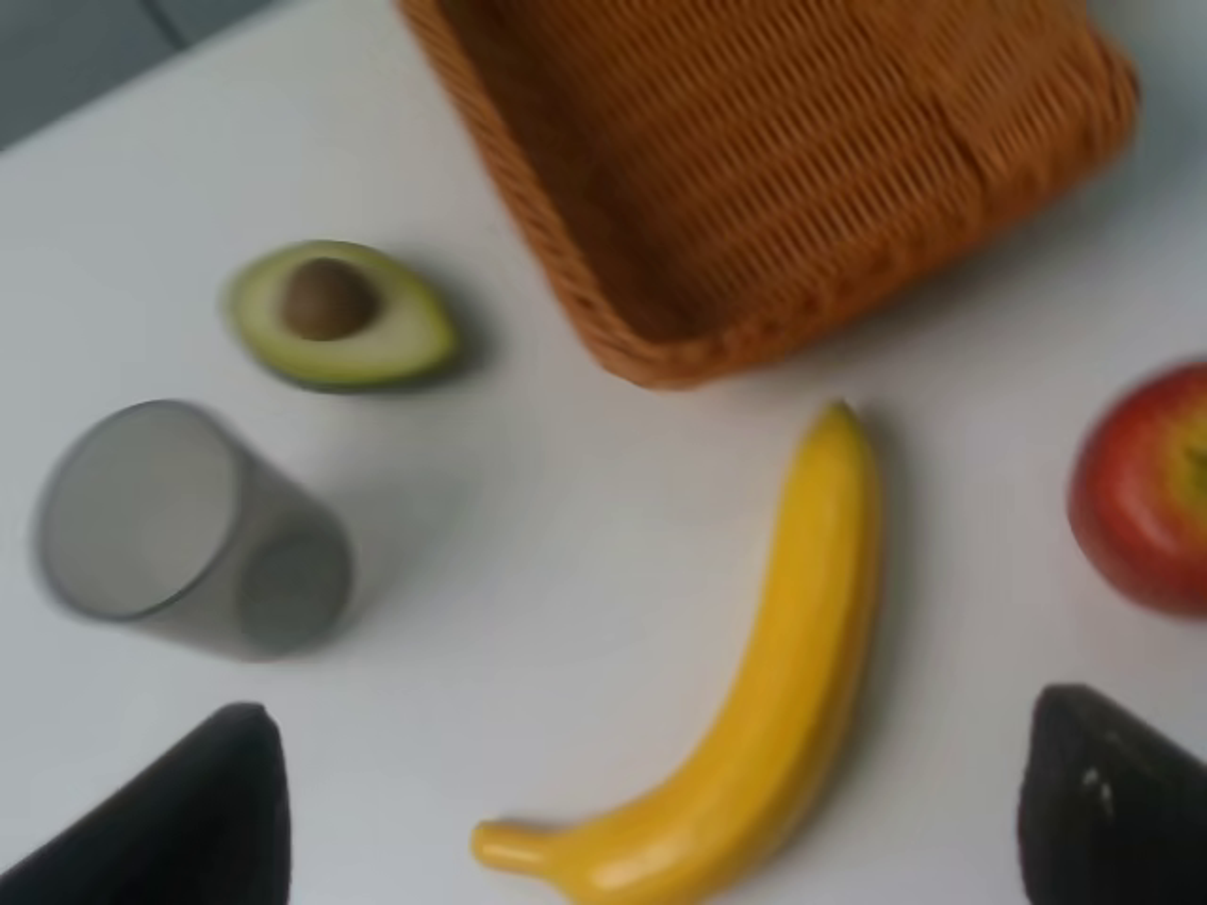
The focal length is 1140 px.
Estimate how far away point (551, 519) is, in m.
0.447
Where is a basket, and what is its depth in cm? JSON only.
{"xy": [727, 174], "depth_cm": 48.5}
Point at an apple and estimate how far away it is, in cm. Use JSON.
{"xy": [1138, 494], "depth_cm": 34.0}
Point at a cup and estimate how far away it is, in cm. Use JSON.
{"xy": [174, 536], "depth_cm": 38.4}
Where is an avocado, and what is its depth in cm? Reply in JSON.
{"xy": [332, 315], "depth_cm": 45.5}
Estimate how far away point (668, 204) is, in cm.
48.5
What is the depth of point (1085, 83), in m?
0.398
